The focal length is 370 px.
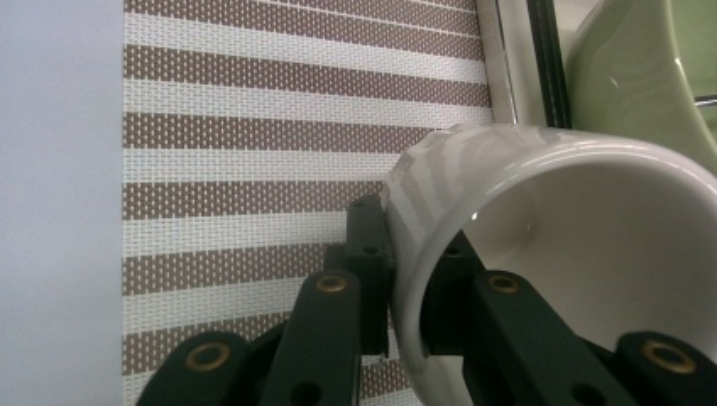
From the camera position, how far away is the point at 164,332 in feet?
0.37

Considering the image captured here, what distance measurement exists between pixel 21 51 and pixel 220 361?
0.12 metres

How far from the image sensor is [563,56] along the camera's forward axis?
0.531 feet

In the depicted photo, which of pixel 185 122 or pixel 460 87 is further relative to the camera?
pixel 460 87

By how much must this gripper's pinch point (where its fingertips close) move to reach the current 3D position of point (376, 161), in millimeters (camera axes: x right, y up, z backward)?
(-3, 24, -31)

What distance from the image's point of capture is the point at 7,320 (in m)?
0.10

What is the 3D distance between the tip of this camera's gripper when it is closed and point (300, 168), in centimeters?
4.2

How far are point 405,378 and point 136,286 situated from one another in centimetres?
9.7

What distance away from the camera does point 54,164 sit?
106 mm

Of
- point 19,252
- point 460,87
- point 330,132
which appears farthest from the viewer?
point 460,87

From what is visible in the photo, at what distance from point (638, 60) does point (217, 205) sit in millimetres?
148

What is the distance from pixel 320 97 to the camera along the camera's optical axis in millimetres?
139

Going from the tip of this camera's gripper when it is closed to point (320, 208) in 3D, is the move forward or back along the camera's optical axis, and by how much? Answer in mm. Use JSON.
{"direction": "forward", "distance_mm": 21}

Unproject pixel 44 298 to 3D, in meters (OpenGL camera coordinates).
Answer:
(-0.088, -0.027, -0.102)

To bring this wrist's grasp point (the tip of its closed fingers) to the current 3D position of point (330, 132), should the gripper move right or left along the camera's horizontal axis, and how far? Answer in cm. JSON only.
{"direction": "left", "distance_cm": 2.0}

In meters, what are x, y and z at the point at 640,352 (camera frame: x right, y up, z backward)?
(0.044, -0.023, -0.057)

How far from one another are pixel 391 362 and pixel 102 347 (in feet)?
0.31

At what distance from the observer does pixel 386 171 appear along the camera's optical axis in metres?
0.15

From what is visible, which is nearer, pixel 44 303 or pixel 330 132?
pixel 44 303

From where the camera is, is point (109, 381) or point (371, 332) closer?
point (371, 332)

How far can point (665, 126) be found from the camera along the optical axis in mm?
119

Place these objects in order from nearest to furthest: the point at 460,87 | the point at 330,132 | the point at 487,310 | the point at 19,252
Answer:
the point at 487,310
the point at 19,252
the point at 330,132
the point at 460,87

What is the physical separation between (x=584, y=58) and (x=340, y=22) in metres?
0.10

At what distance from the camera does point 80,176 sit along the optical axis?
0.11 metres

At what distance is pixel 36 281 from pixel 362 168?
0.348 feet

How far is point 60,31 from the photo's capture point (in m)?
0.11

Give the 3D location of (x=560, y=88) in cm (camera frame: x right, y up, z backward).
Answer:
(8.5, 4.8, -15.4)
